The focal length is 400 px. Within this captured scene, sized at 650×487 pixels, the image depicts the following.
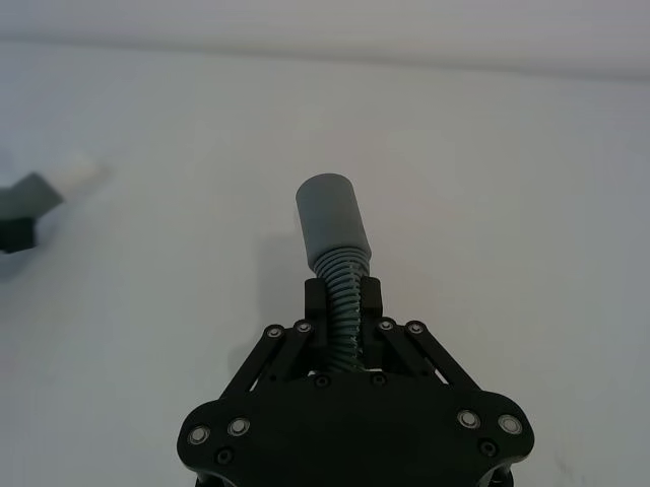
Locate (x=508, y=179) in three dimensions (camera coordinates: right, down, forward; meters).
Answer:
(0.128, -0.046, 0.281)

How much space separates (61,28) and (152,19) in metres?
0.117

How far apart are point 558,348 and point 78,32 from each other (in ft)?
1.811

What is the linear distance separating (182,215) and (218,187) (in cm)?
3.4

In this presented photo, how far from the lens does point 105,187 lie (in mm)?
306

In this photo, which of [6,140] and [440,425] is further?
[6,140]

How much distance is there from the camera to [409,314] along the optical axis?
0.756 feet

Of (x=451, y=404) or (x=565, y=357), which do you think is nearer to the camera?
(x=451, y=404)

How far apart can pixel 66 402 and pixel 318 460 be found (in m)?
0.194

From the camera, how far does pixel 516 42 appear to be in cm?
36.0

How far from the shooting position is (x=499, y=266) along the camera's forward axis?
242mm

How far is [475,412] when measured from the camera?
0.360 ft

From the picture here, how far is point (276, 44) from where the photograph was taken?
412 millimetres

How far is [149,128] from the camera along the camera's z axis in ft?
1.125

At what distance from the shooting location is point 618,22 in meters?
0.332

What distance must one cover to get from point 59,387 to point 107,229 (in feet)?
0.353

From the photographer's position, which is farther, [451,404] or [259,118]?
[259,118]

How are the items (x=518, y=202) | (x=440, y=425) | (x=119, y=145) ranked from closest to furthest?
(x=440, y=425) → (x=518, y=202) → (x=119, y=145)

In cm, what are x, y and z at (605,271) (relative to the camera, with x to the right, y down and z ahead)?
(16.6, 1.7, 23.5)

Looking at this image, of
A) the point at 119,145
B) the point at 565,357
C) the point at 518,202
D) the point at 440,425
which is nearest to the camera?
the point at 440,425

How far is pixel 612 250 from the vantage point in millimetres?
242

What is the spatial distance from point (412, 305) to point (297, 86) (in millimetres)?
237

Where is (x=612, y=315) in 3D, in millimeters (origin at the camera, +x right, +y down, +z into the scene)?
(159, 40, 220)
